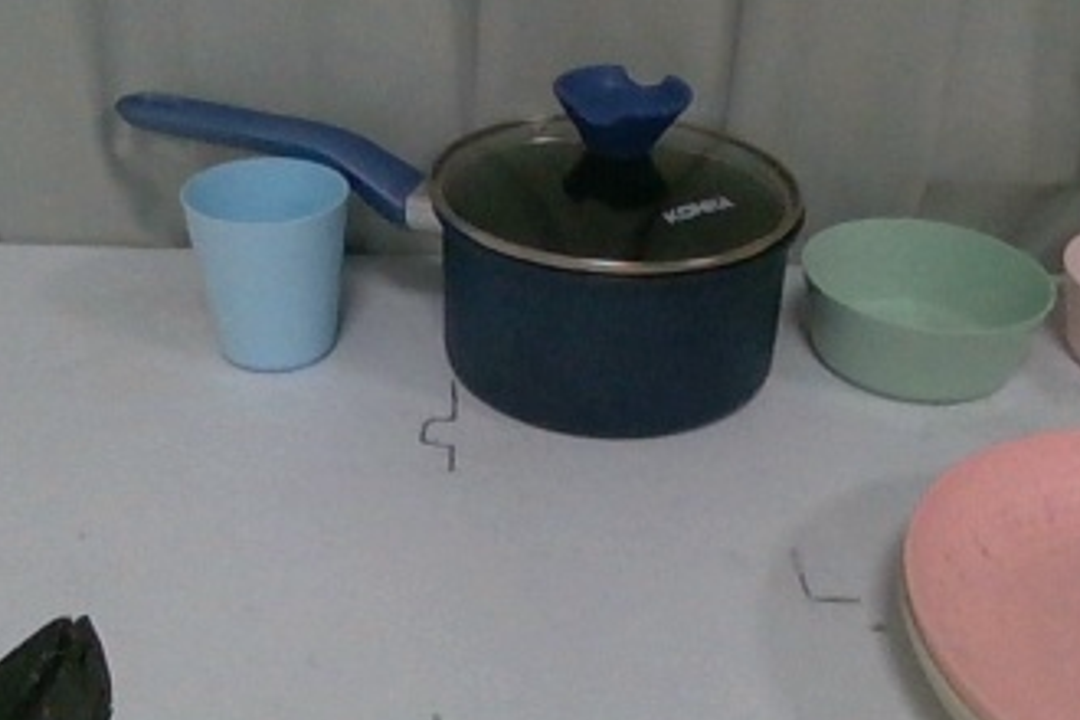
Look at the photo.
Question: Is the pixel column number of the green bowl @ [911, 273] higher than that of the image's centre column?
A: no
B: yes
Answer: B

Question: In the picture, is moving to the green bowl @ [911, 273] from the centre a move away from or towards the left edge?
A: towards
B: away from
Answer: B

